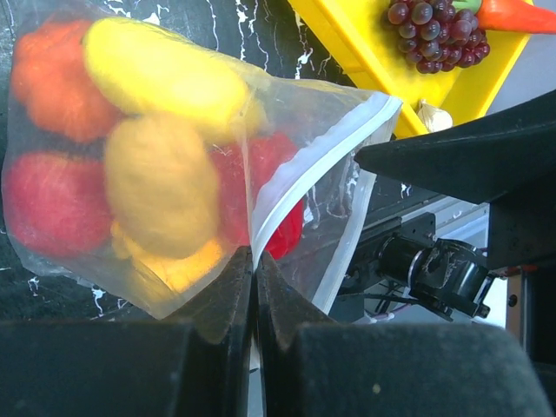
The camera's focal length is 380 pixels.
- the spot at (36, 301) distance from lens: 31 cm
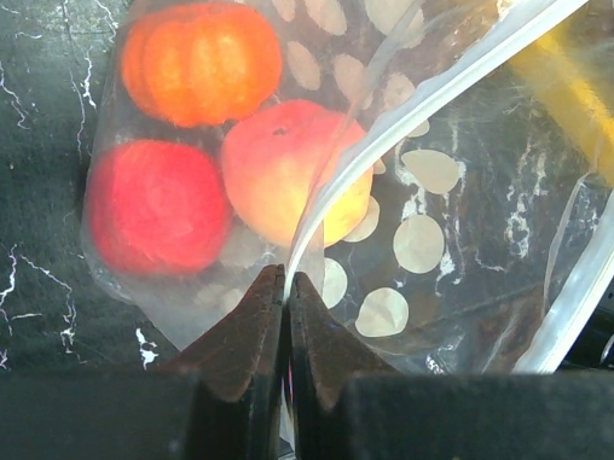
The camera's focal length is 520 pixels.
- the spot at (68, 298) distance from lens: 32 cm
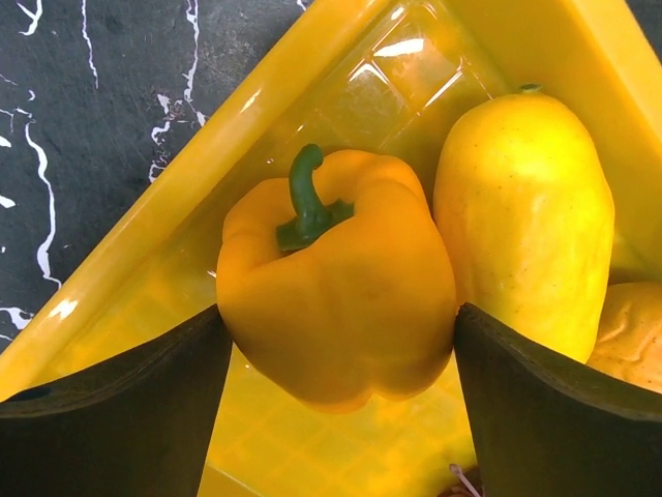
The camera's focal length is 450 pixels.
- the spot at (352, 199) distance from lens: 12 cm
